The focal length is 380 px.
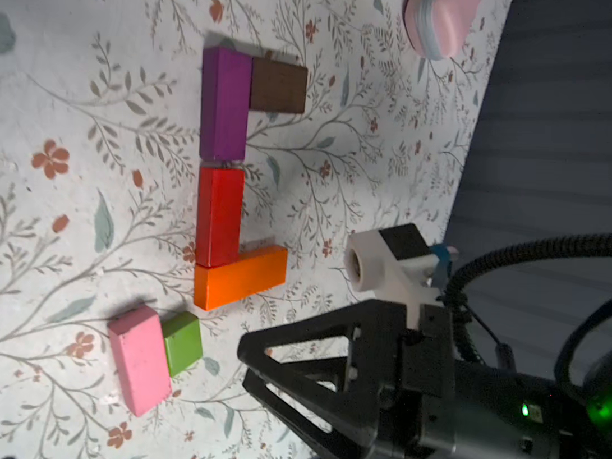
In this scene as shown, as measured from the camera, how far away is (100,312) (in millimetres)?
190

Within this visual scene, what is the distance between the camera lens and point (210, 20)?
0.221m

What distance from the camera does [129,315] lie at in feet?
0.666

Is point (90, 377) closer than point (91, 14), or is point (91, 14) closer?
point (91, 14)

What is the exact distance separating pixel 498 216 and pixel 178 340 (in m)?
0.639

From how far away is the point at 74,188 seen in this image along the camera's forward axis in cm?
16.8

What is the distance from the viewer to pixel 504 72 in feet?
2.471

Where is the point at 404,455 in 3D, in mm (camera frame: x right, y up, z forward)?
(41, -92, 171)

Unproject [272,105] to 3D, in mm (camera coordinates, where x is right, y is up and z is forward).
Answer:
(-25, 76, 259)

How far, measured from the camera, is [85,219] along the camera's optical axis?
17.5 centimetres

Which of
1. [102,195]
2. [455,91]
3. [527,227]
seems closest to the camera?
[102,195]

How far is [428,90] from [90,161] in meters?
0.427

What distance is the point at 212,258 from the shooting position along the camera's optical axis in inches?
9.37

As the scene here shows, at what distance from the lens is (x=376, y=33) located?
38.0cm

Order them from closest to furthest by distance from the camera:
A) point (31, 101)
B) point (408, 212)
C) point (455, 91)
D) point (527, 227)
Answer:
1. point (31, 101)
2. point (408, 212)
3. point (455, 91)
4. point (527, 227)

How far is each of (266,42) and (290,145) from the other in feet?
0.234

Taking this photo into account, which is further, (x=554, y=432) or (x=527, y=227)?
(x=527, y=227)

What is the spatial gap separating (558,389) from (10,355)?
25.8 centimetres

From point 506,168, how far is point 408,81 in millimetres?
355

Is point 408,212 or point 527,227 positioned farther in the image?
point 527,227

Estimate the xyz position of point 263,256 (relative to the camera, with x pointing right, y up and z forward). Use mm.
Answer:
(-33, -20, 282)

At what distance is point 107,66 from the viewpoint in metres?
0.173

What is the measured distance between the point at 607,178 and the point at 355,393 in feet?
2.123
